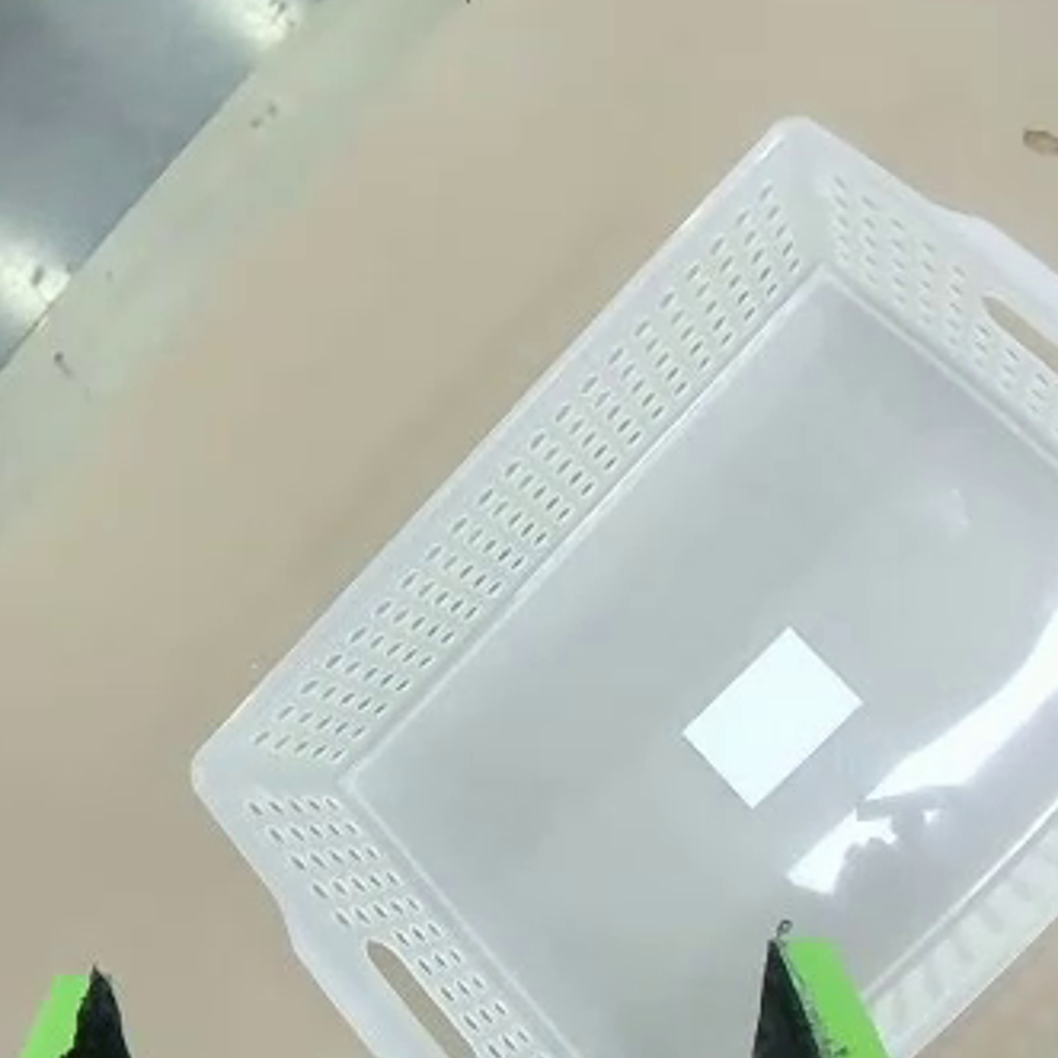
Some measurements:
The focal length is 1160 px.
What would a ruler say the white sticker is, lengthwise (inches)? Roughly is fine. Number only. 2
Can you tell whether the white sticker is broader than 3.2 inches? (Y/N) N
